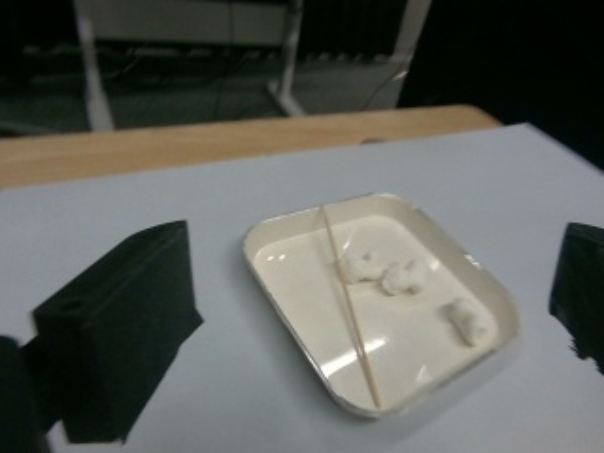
real distance the point at 108,306 to the point at 212,70	2.07 m.
the point at 212,70 depth from viewpoint	1.96 m.
measured distance the point at 89,185 to the point at 225,210	0.10 m.
the point at 108,306 distance from lens	0.06 m.
the point at 119,219 z distance from camera	0.29 m.
depth order the point at 89,185 vs the point at 452,376 - farther	The point at 89,185.
